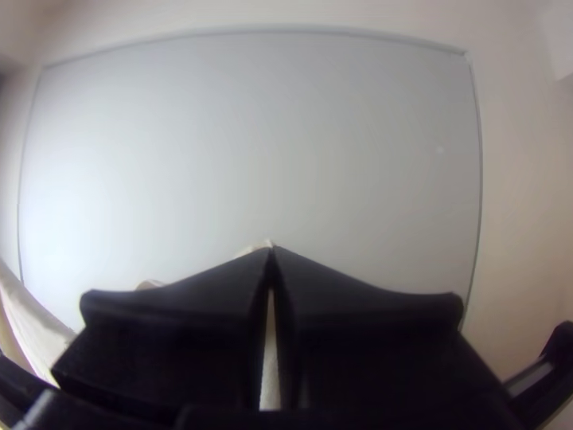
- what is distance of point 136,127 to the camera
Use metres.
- 0.756 m or so.
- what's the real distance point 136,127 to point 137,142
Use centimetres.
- Around 5.0 cm.
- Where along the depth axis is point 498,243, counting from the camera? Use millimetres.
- It's about 695 mm away.
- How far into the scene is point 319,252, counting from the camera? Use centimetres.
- Roughly 73.4 cm.
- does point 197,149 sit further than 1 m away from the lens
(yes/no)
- No.
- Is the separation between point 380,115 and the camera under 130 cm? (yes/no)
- Yes.
